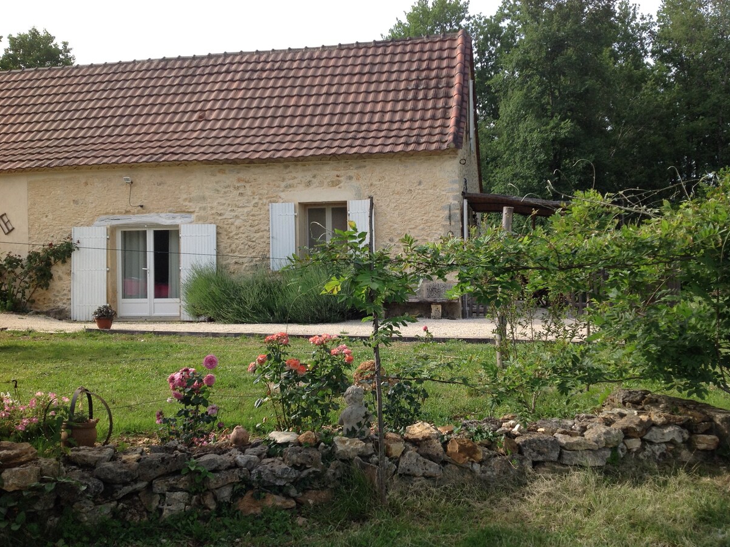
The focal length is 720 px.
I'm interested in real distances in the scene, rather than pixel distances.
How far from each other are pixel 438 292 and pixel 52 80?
952 cm

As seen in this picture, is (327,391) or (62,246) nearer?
(327,391)

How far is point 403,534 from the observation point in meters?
3.40

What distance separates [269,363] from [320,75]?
10.4m

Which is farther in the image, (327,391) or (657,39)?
(657,39)

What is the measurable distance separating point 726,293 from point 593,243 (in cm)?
78

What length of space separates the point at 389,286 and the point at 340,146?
28.0 ft

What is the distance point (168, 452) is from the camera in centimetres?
371

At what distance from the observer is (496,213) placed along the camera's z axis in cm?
1563

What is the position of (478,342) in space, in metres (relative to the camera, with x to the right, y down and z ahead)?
(1.34, 0.81, 8.47)

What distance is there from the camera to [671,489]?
376cm

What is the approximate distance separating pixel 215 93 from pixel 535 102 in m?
10.2

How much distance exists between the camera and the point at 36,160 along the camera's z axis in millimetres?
12667

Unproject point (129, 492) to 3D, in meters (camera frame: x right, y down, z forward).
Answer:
(-1.15, 1.07, 3.49)

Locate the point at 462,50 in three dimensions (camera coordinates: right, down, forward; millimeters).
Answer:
(1783, -4098, 13132)

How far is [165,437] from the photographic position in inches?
171

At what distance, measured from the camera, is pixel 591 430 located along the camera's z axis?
4128mm

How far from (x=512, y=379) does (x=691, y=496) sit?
3.53 ft

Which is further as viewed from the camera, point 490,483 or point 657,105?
point 657,105

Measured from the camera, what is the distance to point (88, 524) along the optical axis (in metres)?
3.35

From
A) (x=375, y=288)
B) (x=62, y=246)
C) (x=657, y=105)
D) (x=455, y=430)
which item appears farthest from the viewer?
(x=657, y=105)

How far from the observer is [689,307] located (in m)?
3.72

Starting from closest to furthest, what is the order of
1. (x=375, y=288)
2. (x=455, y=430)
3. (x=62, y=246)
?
(x=375, y=288) < (x=455, y=430) < (x=62, y=246)
